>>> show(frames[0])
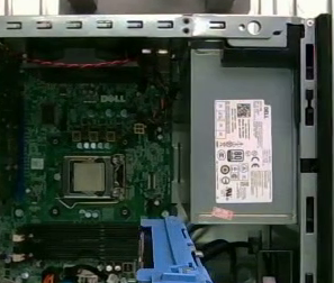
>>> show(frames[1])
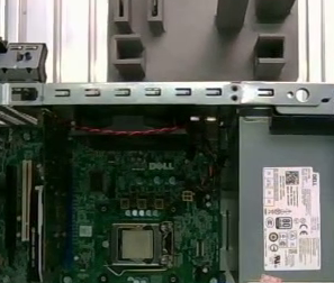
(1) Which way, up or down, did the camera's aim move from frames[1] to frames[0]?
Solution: down
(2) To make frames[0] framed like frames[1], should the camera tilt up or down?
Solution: up
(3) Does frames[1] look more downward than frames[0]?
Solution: no
